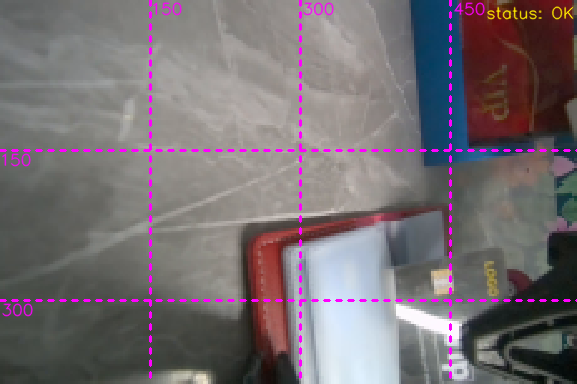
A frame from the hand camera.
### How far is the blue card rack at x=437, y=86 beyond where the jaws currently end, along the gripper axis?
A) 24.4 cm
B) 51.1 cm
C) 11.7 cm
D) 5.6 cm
C

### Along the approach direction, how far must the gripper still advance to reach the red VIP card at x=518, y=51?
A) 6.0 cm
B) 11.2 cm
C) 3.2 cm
B

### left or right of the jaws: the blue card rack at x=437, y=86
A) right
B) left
A

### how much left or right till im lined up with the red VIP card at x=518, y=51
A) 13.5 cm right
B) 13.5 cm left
A

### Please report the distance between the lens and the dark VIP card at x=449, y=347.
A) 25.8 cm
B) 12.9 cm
B

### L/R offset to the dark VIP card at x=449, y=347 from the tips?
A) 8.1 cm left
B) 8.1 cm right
B

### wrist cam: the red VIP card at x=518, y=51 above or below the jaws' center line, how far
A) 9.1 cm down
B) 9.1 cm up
B

